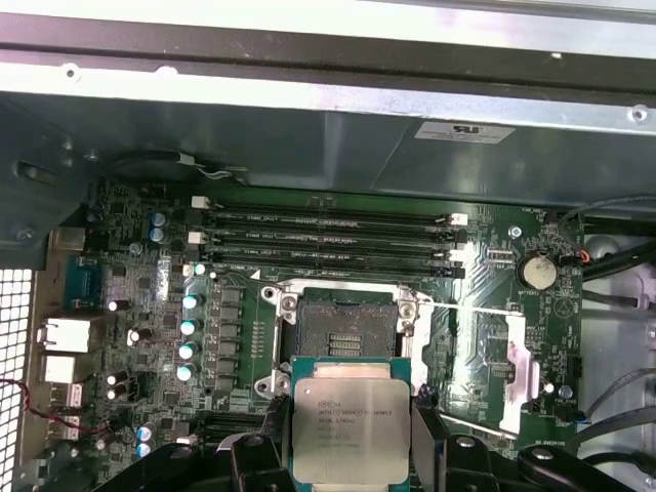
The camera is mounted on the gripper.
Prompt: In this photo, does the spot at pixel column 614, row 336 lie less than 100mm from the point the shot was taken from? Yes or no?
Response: no

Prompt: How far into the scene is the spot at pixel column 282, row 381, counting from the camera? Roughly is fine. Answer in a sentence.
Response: The spot at pixel column 282, row 381 sits about 239mm away.

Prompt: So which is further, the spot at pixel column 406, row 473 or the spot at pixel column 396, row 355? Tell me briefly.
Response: Looks like the spot at pixel column 396, row 355.

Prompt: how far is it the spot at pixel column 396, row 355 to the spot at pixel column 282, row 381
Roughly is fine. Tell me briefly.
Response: Roughly 69mm in a straight line.

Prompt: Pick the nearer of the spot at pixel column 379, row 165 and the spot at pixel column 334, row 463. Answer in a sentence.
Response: The spot at pixel column 334, row 463 is closer to the camera.

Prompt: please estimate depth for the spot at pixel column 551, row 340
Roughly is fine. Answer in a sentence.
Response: Its depth is about 247mm.

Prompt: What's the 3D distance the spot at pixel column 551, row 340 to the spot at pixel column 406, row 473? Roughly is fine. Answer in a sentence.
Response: It's about 149mm.

